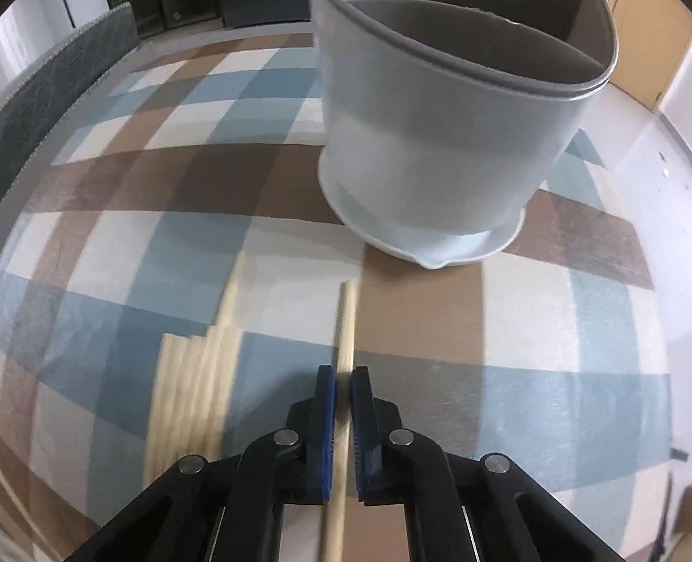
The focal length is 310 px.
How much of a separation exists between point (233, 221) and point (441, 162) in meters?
0.116

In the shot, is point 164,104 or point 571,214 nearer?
point 571,214

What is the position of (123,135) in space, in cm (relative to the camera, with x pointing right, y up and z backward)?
(-20.3, 13.7, -20.7)

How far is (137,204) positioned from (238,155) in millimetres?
76

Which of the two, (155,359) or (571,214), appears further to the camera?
(571,214)

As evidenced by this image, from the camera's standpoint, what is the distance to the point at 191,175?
17.6 centimetres

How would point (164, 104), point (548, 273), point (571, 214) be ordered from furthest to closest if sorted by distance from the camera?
point (164, 104) > point (571, 214) > point (548, 273)

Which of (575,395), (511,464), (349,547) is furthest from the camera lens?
(575,395)

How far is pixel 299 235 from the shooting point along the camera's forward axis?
0.507 feet

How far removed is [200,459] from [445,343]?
0.107 meters

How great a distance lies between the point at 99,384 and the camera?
0.116 metres

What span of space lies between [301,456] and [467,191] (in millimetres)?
96

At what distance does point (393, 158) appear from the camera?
9.3 centimetres

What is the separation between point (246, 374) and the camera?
0.124 metres

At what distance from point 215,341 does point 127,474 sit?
0.084 m

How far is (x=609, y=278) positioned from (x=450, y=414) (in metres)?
0.147

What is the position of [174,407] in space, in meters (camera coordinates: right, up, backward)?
(-0.075, -0.055, -0.113)

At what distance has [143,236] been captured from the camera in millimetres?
155

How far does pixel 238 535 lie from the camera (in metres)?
0.042

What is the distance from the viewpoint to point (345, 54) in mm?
69

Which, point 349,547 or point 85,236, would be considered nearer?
point 349,547

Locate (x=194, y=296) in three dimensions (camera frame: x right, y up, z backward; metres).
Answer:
(-0.074, -0.007, -0.139)

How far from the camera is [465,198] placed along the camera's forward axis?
0.099m
